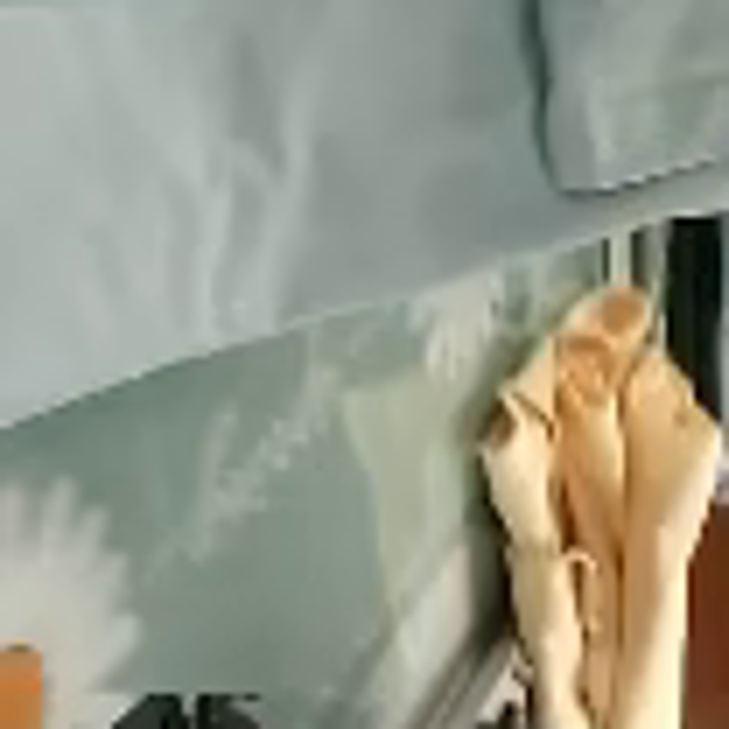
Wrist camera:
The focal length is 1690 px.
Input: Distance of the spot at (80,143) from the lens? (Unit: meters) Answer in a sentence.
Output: From where the picture was taken, the spot at (80,143) is about 0.404 m away.
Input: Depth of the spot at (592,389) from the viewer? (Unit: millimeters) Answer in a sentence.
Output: The spot at (592,389) lies at roughly 724 mm from the camera.
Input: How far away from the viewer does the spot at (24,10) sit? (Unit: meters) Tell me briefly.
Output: The depth of the spot at (24,10) is 0.380 m.
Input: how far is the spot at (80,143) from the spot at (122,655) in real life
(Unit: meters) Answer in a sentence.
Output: The vector from the spot at (122,655) to the spot at (80,143) has a length of 0.136 m.
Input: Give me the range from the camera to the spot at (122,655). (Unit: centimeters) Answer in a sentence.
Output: Looking through the camera, the spot at (122,655) is about 44.3 cm away.
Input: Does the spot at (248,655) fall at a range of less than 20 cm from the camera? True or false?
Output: False.
